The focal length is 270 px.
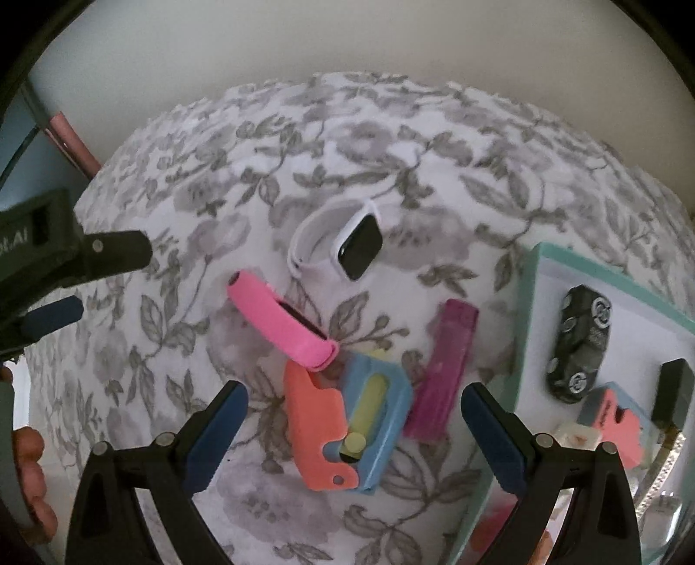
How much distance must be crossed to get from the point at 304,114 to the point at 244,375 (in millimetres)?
283

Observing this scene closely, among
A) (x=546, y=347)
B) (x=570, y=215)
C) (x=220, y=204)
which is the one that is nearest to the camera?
(x=546, y=347)

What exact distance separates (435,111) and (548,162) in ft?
0.435

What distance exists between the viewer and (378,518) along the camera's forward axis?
0.375ft

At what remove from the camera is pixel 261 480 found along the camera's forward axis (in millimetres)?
129

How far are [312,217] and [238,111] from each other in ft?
0.975

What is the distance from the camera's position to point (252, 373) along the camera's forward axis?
15.3 centimetres

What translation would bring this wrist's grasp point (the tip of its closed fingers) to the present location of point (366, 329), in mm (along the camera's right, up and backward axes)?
(7, 23, -25)

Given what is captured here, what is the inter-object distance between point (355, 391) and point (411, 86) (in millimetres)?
358

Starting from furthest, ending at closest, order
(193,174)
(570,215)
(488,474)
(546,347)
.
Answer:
(193,174)
(570,215)
(546,347)
(488,474)

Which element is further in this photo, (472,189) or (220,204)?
(220,204)

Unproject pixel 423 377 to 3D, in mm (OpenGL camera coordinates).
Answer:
(38, -38, -139)

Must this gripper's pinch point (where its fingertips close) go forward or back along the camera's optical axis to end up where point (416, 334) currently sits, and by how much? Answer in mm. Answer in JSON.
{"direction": "forward", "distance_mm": 20}

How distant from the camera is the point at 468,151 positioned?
7.55 inches

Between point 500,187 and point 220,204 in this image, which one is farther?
point 220,204

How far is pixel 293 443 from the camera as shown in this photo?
11.8 cm

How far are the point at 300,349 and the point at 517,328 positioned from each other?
120mm

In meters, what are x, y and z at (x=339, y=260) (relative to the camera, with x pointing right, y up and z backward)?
(-0.007, 0.025, -0.142)

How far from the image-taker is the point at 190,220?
0.693ft

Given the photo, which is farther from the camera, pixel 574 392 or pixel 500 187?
pixel 500 187

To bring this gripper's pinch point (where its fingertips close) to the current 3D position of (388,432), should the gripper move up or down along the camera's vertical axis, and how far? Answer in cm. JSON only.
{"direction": "down", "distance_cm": 2.4}

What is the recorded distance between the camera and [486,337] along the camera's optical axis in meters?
0.142

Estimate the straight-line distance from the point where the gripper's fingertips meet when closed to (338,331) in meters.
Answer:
0.036

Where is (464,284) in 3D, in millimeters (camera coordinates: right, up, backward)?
(70, 13, -155)

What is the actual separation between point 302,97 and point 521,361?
14.88 inches

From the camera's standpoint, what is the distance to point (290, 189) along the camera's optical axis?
20.3 centimetres

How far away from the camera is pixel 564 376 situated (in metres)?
0.108
